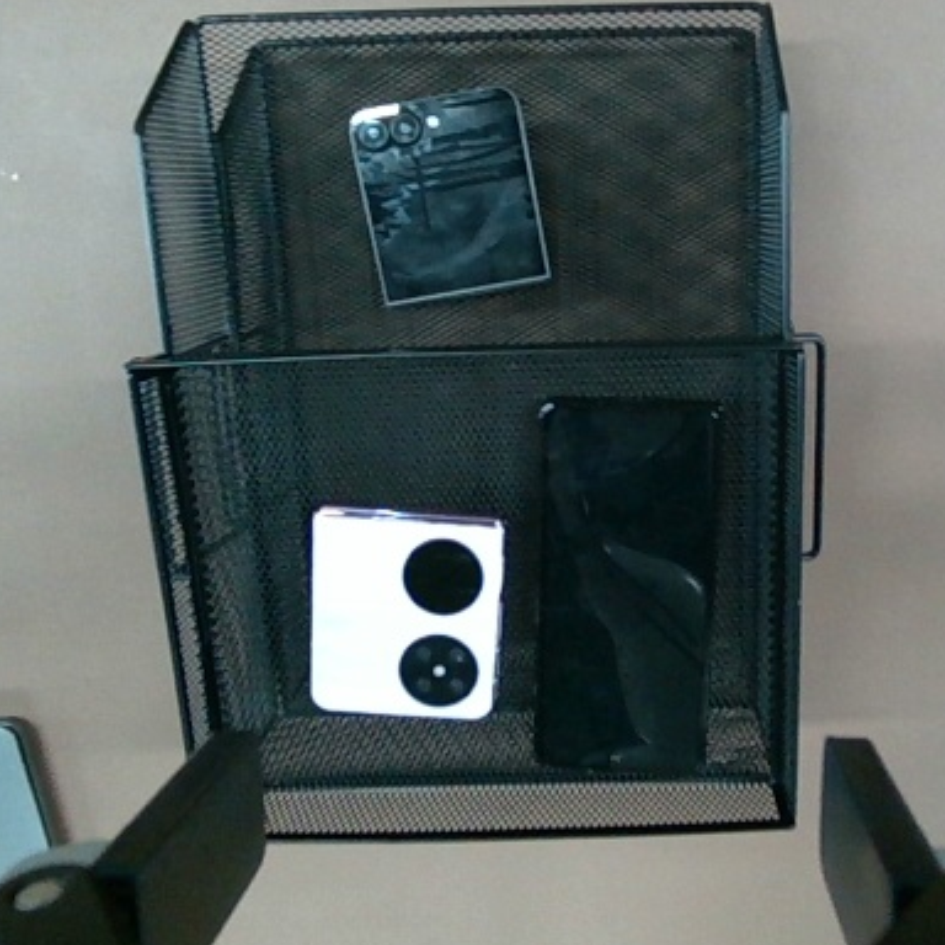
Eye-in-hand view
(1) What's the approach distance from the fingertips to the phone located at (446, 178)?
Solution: 25.4 cm.
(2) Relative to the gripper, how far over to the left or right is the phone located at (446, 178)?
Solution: 5.7 cm left.
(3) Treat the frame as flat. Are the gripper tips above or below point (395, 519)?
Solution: Below.
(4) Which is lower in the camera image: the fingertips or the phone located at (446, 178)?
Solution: The fingertips.
